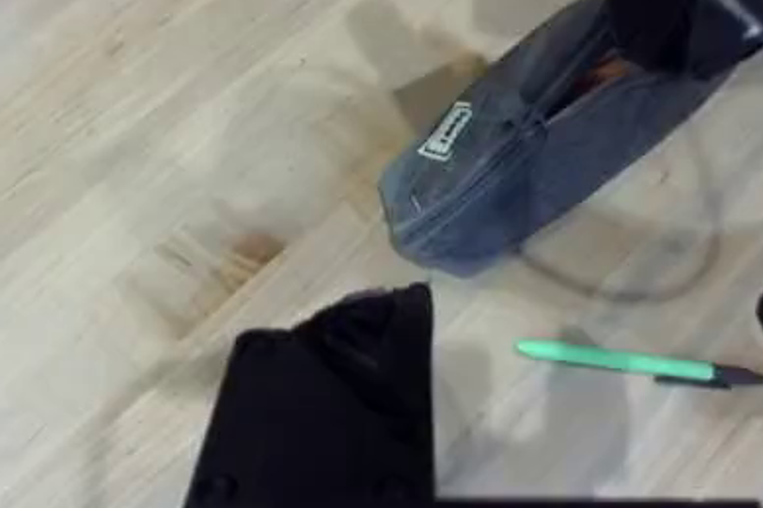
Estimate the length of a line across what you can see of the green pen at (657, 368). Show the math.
True size ≈ 14.5 cm
Edges: (517, 348), (762, 383)
Size in pixels = √((762 - 517)² + (383 - 348)²) = 247 px
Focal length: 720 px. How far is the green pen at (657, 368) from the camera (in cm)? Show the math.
Depth = focal length × true size / size in pixels = 720 × 14.5 / 247 = 42.3 cm
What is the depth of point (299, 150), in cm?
40.2
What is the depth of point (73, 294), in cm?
36.6
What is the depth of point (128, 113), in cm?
39.0
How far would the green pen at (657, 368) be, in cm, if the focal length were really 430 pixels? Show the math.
Depth = focal length × true size / size in pixels = 430 × 14.5 / 247 = 25.2 cm
